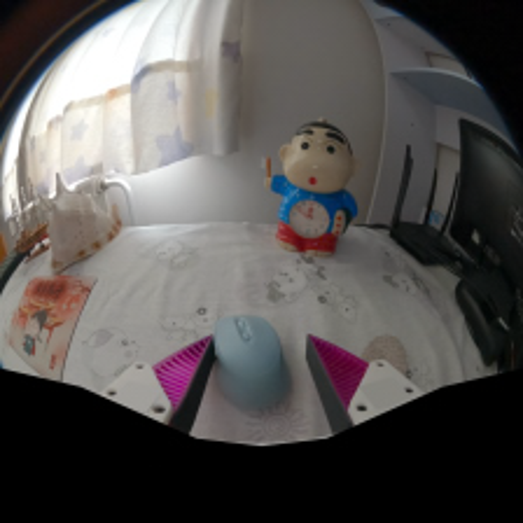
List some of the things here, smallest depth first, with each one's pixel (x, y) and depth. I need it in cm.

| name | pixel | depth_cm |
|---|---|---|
| cartoon boy figurine clock | [316, 208] | 29.0 |
| black wireless router | [430, 246] | 34.5 |

